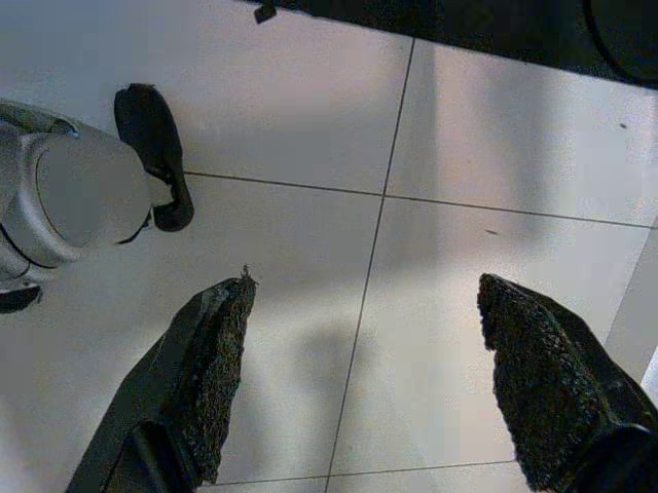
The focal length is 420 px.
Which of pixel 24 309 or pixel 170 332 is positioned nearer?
pixel 170 332

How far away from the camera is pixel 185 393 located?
0.071 m

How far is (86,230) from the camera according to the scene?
24.0cm

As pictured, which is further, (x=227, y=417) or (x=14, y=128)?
(x=14, y=128)

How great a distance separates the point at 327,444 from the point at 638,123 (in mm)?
768

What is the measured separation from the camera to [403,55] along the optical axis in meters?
0.580

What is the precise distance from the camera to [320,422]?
0.747 metres

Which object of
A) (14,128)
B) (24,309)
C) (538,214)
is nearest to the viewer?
(14,128)

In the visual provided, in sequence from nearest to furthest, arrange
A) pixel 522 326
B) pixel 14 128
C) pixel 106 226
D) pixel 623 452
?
pixel 623 452, pixel 522 326, pixel 14 128, pixel 106 226

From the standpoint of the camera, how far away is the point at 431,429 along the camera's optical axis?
2.645 feet

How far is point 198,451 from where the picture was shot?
7.5 centimetres

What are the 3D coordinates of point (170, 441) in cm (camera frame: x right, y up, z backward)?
(-2.6, -3.2, -6.8)

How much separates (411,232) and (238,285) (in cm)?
58.8

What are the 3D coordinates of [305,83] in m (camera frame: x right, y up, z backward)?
(-0.032, 0.216, -0.568)

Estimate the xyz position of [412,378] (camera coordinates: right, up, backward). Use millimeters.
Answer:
(152, -249, -758)

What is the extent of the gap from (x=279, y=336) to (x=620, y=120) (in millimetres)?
652

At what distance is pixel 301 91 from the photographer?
570mm

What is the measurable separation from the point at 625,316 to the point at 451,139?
494mm

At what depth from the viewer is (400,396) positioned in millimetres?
766

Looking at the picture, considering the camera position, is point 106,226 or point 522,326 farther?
point 106,226

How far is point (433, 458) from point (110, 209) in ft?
2.635

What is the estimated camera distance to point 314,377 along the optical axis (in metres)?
0.712

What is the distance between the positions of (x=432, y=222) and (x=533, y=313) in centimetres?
59.4
